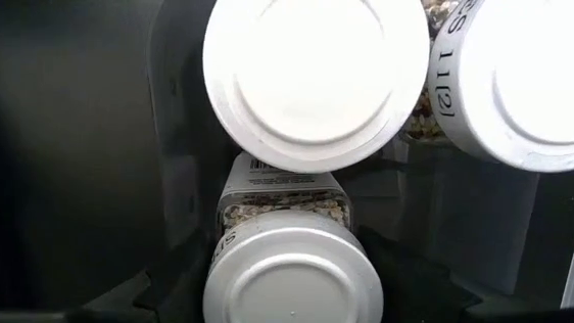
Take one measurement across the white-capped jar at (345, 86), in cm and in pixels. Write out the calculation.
True span ~ 4.5 cm
Endpoints: (206, 86), (421, 86)
Apparent span = 421 - 206 = 215 px
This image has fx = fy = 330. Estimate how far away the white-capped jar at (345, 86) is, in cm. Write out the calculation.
Depth = focal length * true span / apparent span = 330 * 4.5 / 215 = 6.9 cm
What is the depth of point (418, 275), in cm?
7.1
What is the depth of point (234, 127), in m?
0.071
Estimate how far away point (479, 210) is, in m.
0.195
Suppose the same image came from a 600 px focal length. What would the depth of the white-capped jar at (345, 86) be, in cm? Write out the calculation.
Depth = focal length * true span / apparent span = 600 * 4.5 / 215 = 12.6 cm
